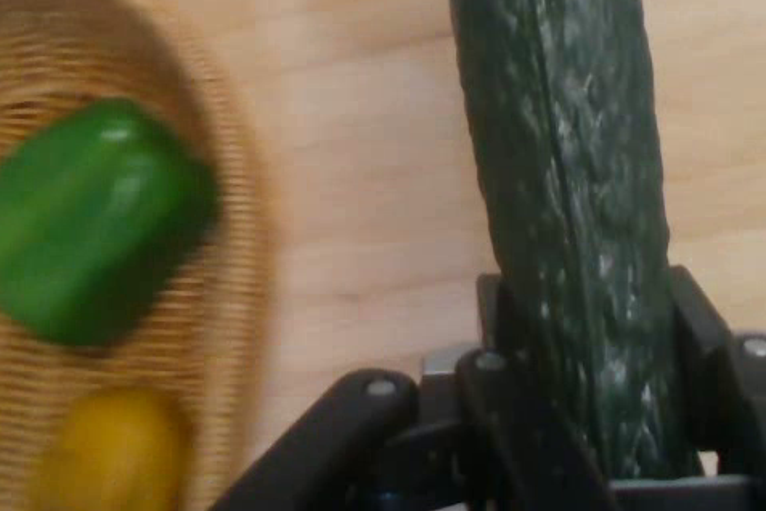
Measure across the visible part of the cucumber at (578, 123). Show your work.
Real size: about 3.0 cm
Edges: (472, 138), (654, 114)
Size in pixels = sqrt((654 - 472)^2 + (138 - 114)^2) = 184 px
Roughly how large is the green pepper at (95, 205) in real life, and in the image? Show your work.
Real size: about 8.3 cm
Edges: (14, 319), (156, 121)
Size in pixels = sqrt((156 - 14)^2 + (319 - 121)^2) = 244 px
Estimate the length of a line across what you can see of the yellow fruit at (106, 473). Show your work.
Real size: about 5.0 cm
Edges: (41, 461), (181, 487)
Size in pixels = sqrt((181 - 41)^2 + (487 - 461)^2) = 142 px
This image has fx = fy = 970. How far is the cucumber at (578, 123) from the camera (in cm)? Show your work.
Distance from the camera = focal length * real size / size in pixels = 970 * 3.0 / 184 = 15.8 cm
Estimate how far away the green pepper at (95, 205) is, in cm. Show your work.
Distance from the camera = focal length * real size / size in pixels = 970 * 8.3 / 244 = 33.0 cm
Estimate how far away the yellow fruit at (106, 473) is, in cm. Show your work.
Distance from the camera = focal length * real size / size in pixels = 970 * 5.0 / 142 = 34.2 cm
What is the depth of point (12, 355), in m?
0.385
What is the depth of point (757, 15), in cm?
34.4
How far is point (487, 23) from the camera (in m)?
0.158
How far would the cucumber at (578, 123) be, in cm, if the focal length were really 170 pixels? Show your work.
Distance from the camera = focal length * real size / size in pixels = 170 * 3.0 / 184 = 2.8 cm
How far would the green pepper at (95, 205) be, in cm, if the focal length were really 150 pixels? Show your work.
Distance from the camera = focal length * real size / size in pixels = 150 * 8.3 / 244 = 5.1 cm
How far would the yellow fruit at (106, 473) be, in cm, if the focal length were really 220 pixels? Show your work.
Distance from the camera = focal length * real size / size in pixels = 220 * 5.0 / 142 = 7.7 cm
